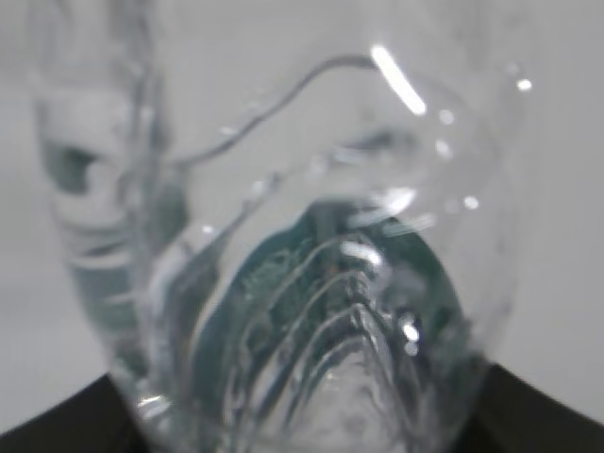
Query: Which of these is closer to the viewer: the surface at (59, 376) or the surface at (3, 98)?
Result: The surface at (3, 98)
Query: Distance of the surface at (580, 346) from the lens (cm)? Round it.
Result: 33 cm
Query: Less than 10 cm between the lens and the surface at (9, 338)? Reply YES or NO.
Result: NO
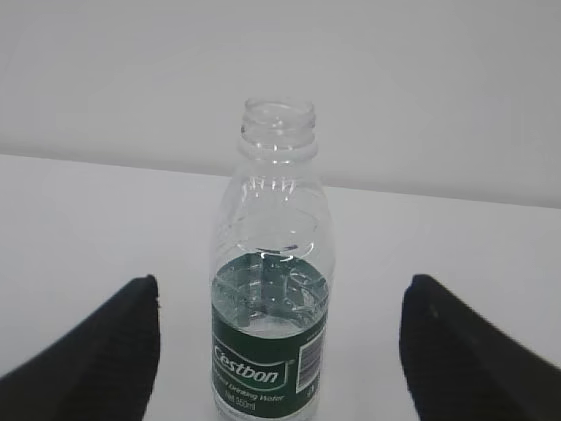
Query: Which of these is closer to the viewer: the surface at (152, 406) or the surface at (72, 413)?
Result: The surface at (72, 413)
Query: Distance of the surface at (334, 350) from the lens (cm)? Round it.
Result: 31 cm
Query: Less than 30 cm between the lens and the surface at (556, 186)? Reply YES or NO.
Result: NO
